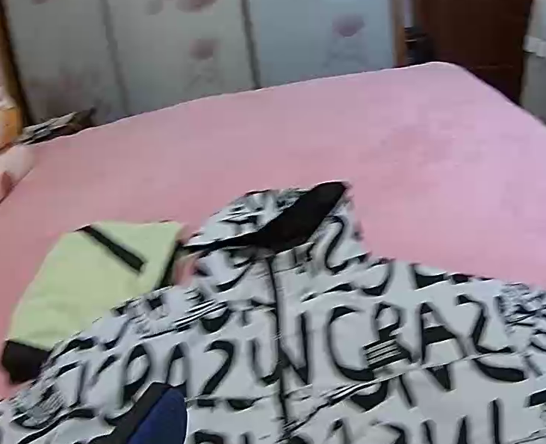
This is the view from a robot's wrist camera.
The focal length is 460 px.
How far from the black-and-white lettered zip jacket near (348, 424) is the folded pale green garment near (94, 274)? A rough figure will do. 47 cm
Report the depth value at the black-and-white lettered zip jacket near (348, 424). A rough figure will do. 40 cm
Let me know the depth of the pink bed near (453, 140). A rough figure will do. 90 cm
